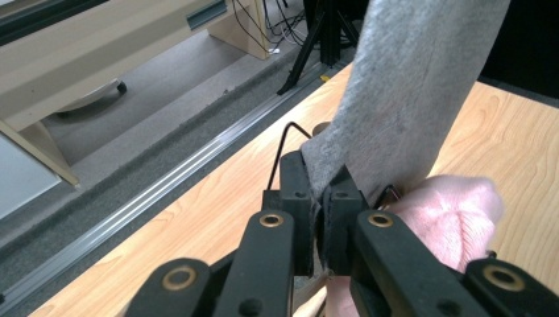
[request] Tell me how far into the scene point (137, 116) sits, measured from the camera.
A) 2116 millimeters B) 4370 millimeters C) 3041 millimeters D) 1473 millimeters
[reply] D
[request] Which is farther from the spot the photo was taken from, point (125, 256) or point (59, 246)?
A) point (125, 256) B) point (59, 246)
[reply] B
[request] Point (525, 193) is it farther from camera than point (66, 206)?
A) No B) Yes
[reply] A
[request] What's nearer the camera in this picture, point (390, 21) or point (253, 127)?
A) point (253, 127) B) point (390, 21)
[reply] B
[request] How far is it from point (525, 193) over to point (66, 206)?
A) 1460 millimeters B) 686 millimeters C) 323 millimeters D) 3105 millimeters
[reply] A
